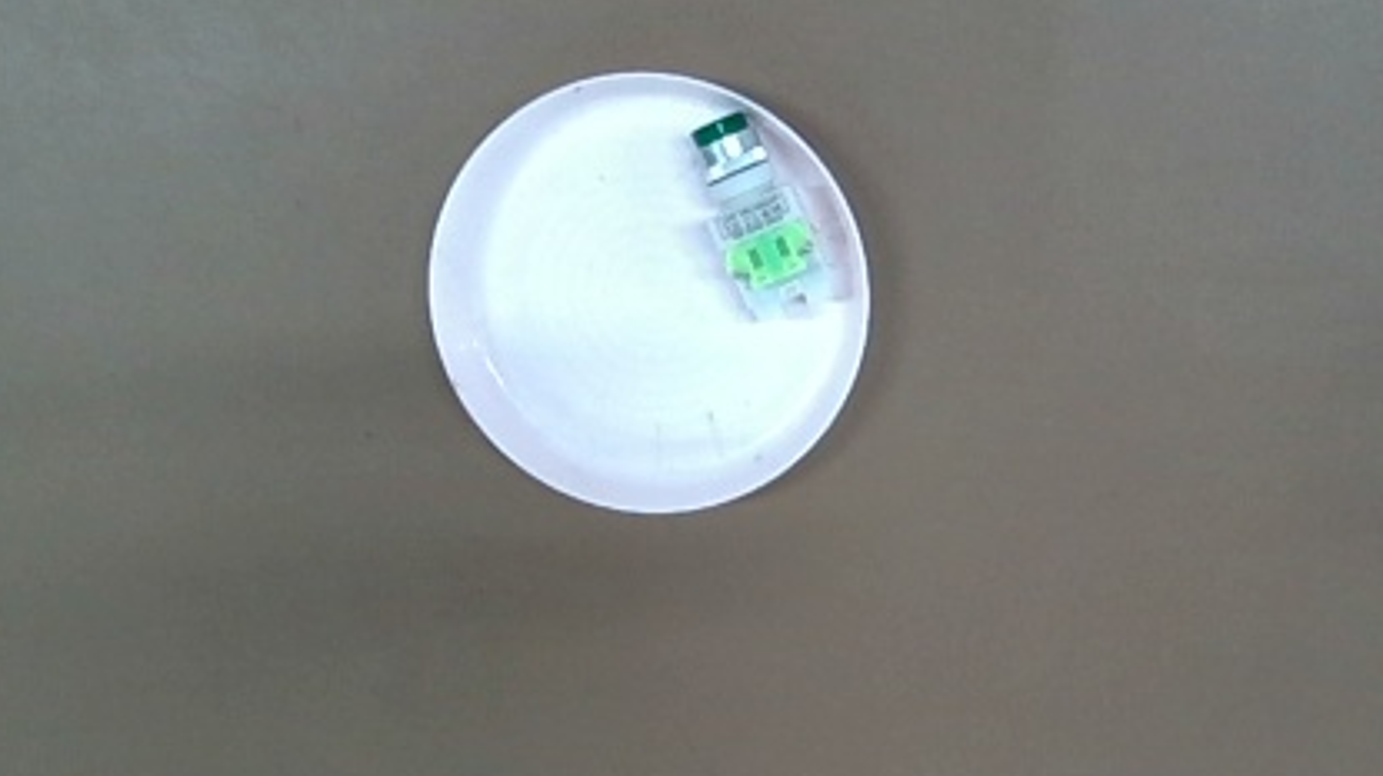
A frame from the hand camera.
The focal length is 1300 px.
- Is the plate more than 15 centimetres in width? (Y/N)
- Y.
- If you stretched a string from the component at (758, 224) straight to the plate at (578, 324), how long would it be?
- The segment joining the component and the plate has a length of 9.4 centimetres.
